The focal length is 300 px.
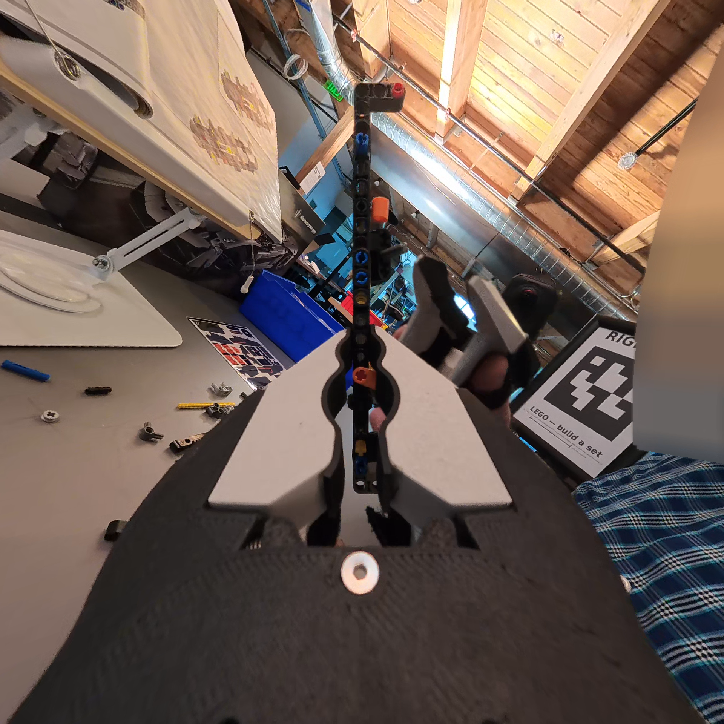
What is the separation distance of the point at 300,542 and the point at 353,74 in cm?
522.1

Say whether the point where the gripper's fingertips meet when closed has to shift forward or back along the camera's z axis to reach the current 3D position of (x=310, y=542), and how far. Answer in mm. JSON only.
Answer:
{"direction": "forward", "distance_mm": 99}

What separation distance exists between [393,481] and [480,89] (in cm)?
460.4

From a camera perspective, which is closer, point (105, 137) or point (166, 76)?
point (105, 137)

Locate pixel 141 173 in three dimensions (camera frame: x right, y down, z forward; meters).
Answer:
(-0.172, -0.148, 0.238)

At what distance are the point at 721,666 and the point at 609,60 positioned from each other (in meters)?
3.11

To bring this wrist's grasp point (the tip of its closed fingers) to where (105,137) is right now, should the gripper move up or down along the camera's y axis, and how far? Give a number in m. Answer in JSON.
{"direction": "up", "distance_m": 0.135}

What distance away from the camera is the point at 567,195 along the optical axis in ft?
11.65

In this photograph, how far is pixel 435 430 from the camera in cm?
8.0

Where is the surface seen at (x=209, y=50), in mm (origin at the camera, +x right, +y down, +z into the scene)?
(-150, -306, 298)

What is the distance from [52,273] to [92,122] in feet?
0.57

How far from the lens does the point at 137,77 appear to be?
0.19 m

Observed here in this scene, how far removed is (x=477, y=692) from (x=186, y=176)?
33.5 cm

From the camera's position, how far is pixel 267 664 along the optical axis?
40 mm

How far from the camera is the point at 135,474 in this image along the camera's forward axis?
0.688ft

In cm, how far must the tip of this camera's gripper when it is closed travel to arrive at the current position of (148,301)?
39.0

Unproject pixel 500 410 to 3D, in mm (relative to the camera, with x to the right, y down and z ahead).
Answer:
(101, 36, 222)

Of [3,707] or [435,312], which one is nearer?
[3,707]

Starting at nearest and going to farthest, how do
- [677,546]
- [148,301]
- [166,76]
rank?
[677,546], [166,76], [148,301]

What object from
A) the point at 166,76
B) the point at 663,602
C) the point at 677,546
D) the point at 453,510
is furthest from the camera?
the point at 166,76

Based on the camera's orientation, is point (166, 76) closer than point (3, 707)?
No

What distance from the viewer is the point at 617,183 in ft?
9.83

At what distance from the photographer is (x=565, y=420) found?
1.958 ft

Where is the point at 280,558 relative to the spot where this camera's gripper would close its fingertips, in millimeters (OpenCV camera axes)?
(-14, 48, -101)

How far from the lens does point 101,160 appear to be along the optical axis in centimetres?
37.4

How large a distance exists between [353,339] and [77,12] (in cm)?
23.5

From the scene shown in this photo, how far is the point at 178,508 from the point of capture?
0.204 feet
